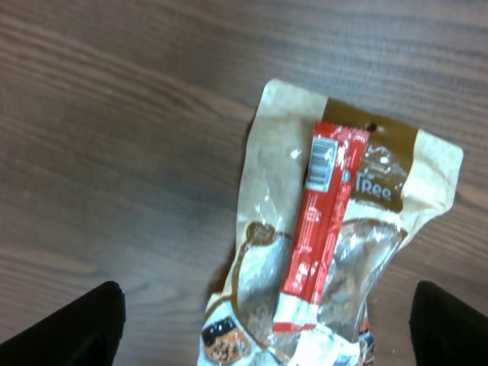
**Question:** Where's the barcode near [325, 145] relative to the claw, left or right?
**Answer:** right

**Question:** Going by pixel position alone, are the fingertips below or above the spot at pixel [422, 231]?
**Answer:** below

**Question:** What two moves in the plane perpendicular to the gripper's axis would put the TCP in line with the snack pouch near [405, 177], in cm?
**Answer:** right by 10.1 centimetres, then down by 2.6 centimetres

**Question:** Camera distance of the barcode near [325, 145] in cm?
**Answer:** about 20.6 centimetres

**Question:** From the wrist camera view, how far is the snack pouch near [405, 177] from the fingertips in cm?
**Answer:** about 17.4 centimetres

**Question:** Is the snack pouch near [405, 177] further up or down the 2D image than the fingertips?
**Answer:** up

